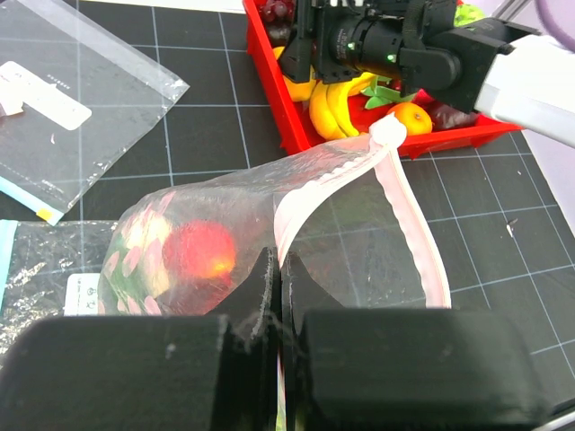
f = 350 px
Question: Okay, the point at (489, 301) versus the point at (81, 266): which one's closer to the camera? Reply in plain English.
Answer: The point at (81, 266) is nearer.

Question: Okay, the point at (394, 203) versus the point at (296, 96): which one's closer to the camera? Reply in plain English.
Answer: The point at (394, 203) is nearer.

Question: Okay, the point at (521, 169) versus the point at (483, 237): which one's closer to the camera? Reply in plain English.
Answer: The point at (483, 237) is nearer.

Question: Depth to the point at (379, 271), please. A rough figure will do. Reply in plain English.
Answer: Approximately 22 centimeters.

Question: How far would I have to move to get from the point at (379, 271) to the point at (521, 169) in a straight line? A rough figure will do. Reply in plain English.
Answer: About 58 centimeters, straight-line.

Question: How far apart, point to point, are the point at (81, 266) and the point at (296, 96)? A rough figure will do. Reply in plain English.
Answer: roughly 35 centimeters

